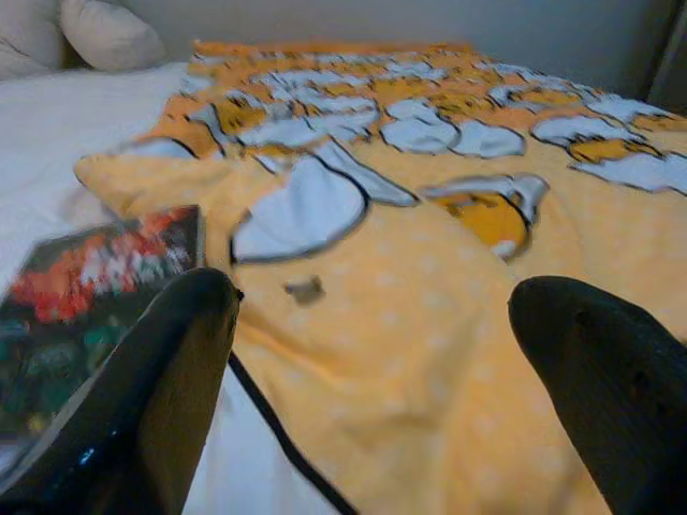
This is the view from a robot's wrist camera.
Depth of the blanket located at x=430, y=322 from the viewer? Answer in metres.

0.236

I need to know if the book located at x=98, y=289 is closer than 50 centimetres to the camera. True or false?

true

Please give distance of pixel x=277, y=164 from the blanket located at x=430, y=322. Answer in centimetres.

24.5

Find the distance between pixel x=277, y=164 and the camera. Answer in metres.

0.417

